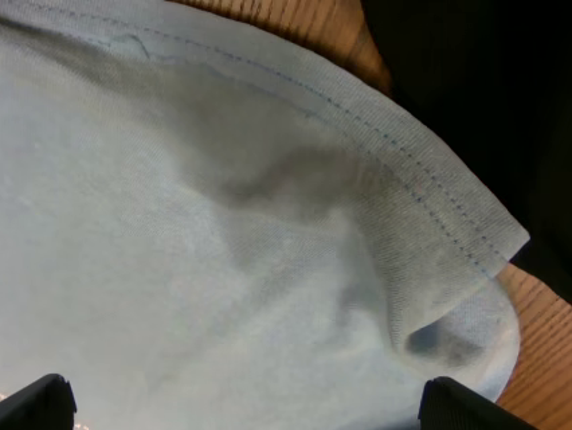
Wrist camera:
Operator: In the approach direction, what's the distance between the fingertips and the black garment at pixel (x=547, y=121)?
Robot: 4.5 cm
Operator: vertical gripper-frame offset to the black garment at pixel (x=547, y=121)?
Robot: 5.2 cm up
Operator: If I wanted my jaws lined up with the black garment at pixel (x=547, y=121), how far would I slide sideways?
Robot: 7.9 cm to the right
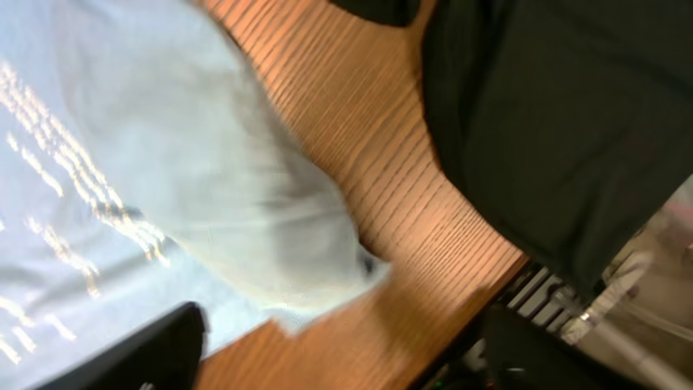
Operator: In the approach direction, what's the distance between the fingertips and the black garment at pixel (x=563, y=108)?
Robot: 22.3 cm
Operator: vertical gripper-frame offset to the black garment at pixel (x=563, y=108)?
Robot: 1.5 cm up
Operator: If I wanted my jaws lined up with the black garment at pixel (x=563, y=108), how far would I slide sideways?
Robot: 18.2 cm to the right
